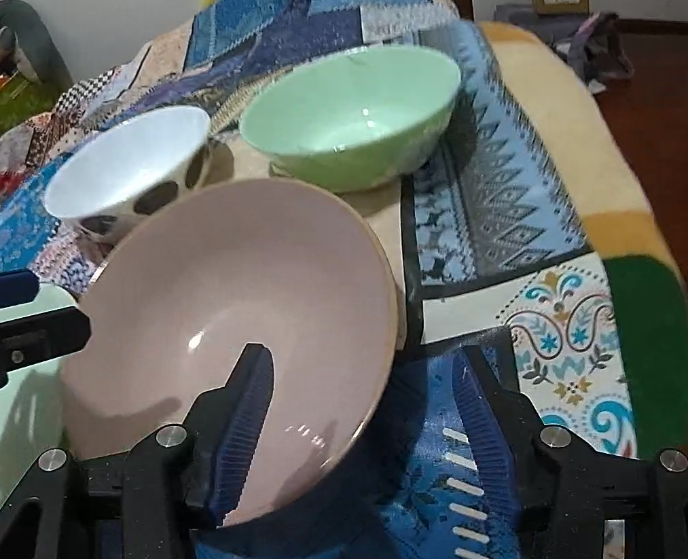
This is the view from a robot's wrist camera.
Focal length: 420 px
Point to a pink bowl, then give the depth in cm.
(248,320), 20.8 cm
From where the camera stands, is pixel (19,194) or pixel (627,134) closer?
pixel (19,194)
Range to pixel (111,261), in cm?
19.4
